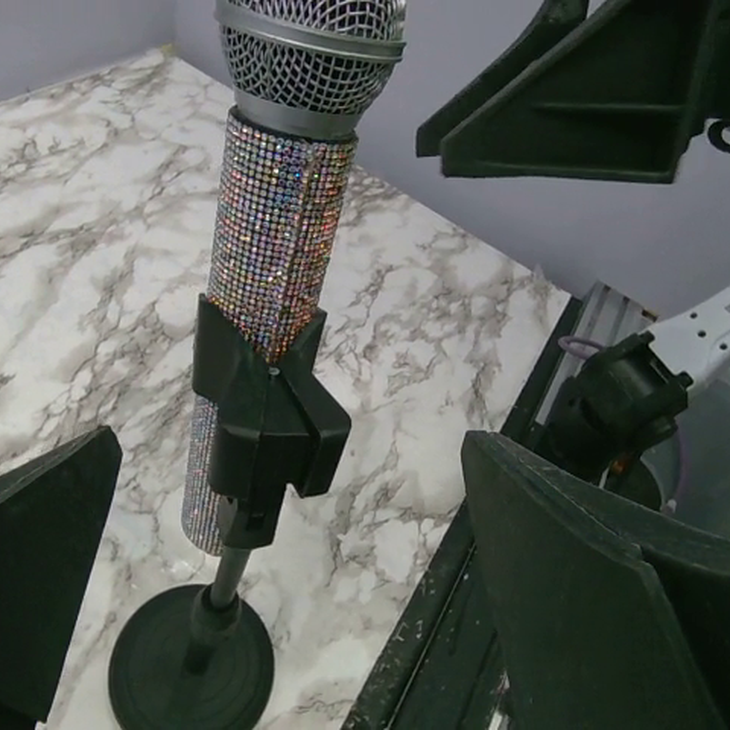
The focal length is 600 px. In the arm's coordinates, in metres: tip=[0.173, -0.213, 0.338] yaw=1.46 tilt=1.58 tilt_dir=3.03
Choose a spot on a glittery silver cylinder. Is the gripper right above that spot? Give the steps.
Glittery silver cylinder: at (282, 183)
Where the gripper would land: (276, 487)
Gap right in the image ≈ -0.012 m
Gap up in the image ≈ 0.065 m
Image right, in the arm's axes = (cos(yaw), sin(yaw)) = (cos(1.46), sin(1.46)) = (0.111, 0.994)
Image up, in the arm's axes = (-sin(yaw), cos(yaw)) = (-0.994, 0.111)
Move = gap right · image right + gap up · image up = -0.012 · (0.111, 0.994) + 0.065 · (-0.994, 0.111) = (-0.066, -0.005) m
Target = tip + move = (0.173, -0.213) + (-0.066, -0.005) = (0.107, -0.218) m
Length of the move = √((-0.066)² + (-0.005)²) = 0.066 m
Lined up (within 0.02 m)? 0.066 ≥ 0.02, so no
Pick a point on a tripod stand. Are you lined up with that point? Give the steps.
Tripod stand: at (190, 668)
Where the gripper would land: (276, 487)
Gap right in the image ≈ 0.000 m
Gap up in the image ≈ 0.021 m (measured in the arm's xy plane; from this camera angle, the point appears below the landing spot)
Image right, in the arm's axes = (cos(yaw), sin(yaw)) = (cos(1.46), sin(1.46)) = (0.111, 0.994)
Image up, in the arm's axes = (-sin(yaw), cos(yaw)) = (-0.994, 0.111)
Move = gap right · image right + gap up · image up = 0.000 · (0.111, 0.994) + 0.021 · (-0.994, 0.111) = (-0.021, 0.002) m
Target = tip + move = (0.173, -0.213) + (-0.021, 0.002) = (0.152, -0.211) m
Length of the move = √((-0.021)² + 0.002²) = 0.021 m
Lined up (within 0.02 m)? 0.021 ≥ 0.02, so no
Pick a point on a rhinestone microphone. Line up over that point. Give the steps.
Rhinestone microphone: at (309, 61)
Where the gripper would land: (276, 487)
Gap right in the image ≈ -0.012 m (measured in the arm's xy plane; from this camera angle, the point appears right of the landing spot)
Gap up in the image ≈ 0.068 m
Image right, in the arm's axes = (cos(yaw), sin(yaw)) = (cos(1.46), sin(1.46)) = (0.111, 0.994)
Image up, in the arm's axes = (-sin(yaw), cos(yaw)) = (-0.994, 0.111)
Move = gap right · image right + gap up · image up = -0.012 · (0.111, 0.994) + 0.068 · (-0.994, 0.111) = (-0.069, -0.004) m
Target = tip + move = (0.173, -0.213) + (-0.069, -0.004) = (0.104, -0.217) m
Length of the move = √((-0.069)² + (-0.004)²) = 0.069 m
Lined up already (within 0.02 m)? 0.069 ≥ 0.02, so no
